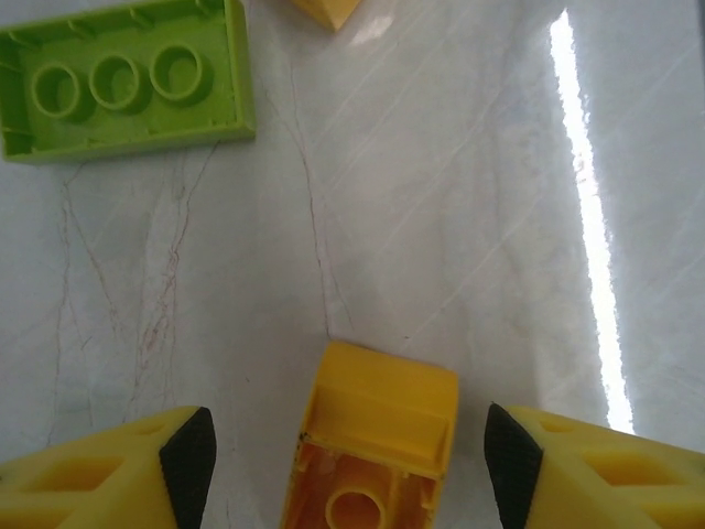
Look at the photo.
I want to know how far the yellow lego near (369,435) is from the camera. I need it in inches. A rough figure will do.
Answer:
4in.
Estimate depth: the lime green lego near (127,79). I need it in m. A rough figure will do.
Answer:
0.11m.
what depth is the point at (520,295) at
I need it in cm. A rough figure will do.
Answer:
10cm.
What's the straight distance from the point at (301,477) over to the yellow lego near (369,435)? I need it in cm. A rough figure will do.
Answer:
2cm.
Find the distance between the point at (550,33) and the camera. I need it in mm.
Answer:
98mm.
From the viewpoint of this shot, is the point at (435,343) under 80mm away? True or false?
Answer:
False.
